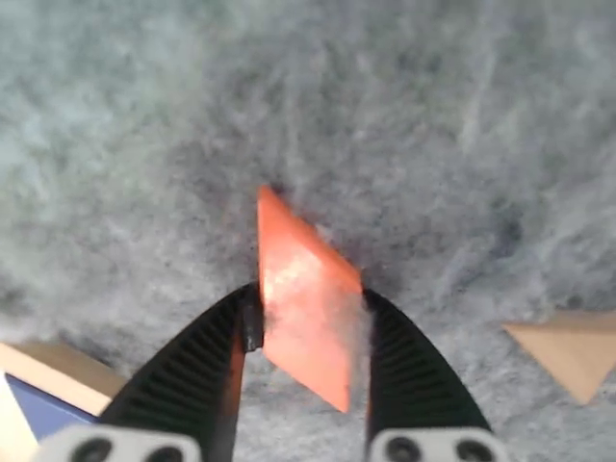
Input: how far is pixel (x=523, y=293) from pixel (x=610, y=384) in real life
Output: about 5.7 cm
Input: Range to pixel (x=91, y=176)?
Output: about 10.0 cm
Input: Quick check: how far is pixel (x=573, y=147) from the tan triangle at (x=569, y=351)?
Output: about 6.2 cm
